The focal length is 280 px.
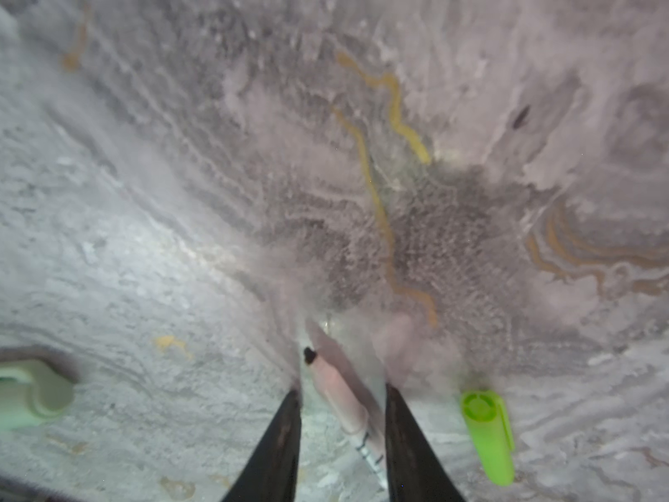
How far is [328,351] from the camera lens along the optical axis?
0.088 m

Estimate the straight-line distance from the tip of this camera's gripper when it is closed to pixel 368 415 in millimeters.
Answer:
14

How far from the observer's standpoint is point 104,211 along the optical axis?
0.067 m

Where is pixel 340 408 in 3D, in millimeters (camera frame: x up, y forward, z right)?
(-48, 93, 2)

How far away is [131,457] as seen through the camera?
10.8 centimetres

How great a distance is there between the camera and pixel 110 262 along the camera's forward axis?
7.3 cm

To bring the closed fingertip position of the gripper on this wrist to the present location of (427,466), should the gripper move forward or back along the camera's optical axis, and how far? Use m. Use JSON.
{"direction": "back", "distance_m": 0.032}

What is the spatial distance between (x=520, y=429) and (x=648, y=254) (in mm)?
73

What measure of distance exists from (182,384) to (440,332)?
0.273 feet

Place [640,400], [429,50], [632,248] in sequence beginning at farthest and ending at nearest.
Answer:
[640,400]
[632,248]
[429,50]

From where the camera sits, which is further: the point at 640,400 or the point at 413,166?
the point at 640,400

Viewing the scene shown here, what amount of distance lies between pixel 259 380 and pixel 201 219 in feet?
0.173

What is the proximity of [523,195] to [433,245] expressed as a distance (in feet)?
0.079

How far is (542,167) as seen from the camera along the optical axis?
6.5 centimetres

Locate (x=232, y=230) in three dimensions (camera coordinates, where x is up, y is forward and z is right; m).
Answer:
(0.005, 0.070, -0.025)

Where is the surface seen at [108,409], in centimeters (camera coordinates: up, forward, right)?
(-4.9, 9.6, -7.5)

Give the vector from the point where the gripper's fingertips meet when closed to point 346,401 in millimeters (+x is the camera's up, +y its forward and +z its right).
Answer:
(2, -2, 3)

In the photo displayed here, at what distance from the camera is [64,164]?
62mm

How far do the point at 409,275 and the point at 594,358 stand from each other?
7.4 centimetres

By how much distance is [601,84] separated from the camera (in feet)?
0.188

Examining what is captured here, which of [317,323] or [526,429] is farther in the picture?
[526,429]

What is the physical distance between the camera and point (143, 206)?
0.066 meters

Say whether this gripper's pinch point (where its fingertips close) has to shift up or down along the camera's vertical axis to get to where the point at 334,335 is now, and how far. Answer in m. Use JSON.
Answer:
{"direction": "up", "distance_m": 0.025}

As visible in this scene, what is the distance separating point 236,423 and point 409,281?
78mm

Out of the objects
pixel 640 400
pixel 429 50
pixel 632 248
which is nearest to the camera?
pixel 429 50

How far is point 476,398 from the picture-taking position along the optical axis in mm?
95
